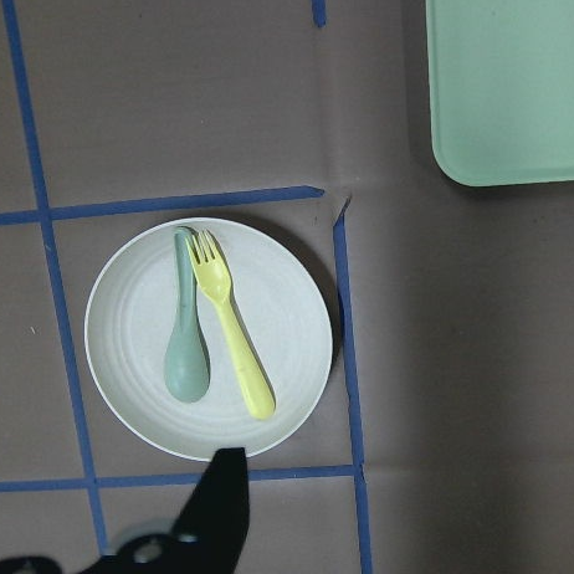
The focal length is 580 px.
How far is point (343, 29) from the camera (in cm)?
43.2
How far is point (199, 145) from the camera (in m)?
0.452
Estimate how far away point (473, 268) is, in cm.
45.7
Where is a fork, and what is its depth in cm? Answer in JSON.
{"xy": [213, 275], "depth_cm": 46.3}
